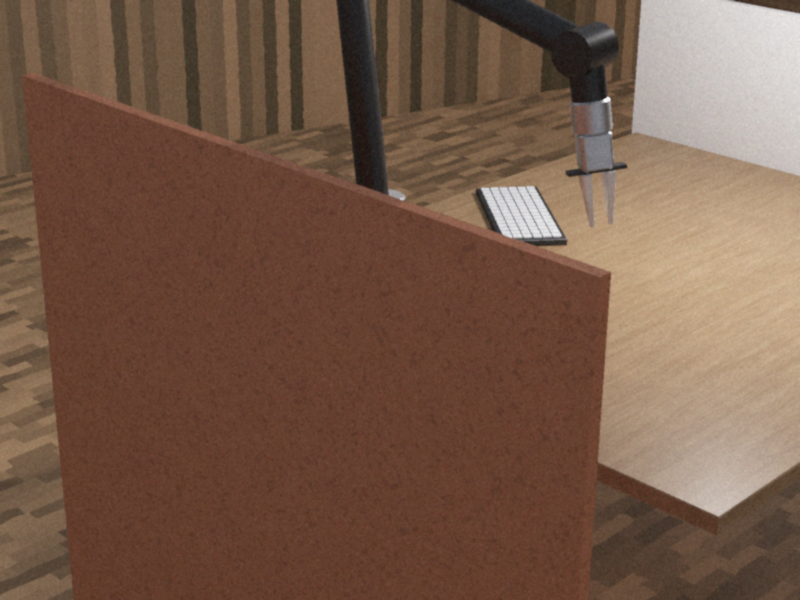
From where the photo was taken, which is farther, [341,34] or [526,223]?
[526,223]

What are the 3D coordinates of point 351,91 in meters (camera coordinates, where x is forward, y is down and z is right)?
(2.328, -0.327, -0.076)

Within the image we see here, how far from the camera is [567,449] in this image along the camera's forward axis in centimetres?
167.2

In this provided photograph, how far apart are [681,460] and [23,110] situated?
3566 millimetres

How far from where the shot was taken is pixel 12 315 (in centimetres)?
409.0

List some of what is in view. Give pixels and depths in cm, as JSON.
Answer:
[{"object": "keyboard", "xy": [521, 215], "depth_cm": 294.3}]

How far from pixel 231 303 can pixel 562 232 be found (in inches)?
38.66

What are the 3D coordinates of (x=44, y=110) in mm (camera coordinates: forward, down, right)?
(2259, -289, -542)

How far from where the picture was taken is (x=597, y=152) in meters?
2.091

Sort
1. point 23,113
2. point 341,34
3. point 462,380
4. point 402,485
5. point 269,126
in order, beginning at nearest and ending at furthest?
point 462,380, point 402,485, point 341,34, point 23,113, point 269,126

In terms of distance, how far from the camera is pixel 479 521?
1815 millimetres

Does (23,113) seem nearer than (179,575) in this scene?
No

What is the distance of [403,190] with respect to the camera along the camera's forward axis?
5049mm

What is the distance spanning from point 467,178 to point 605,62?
3.103 meters

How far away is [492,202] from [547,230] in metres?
0.183

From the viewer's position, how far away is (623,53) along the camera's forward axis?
248.63 inches

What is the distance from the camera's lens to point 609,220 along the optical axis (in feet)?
7.018

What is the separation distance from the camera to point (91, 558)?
2.573 metres
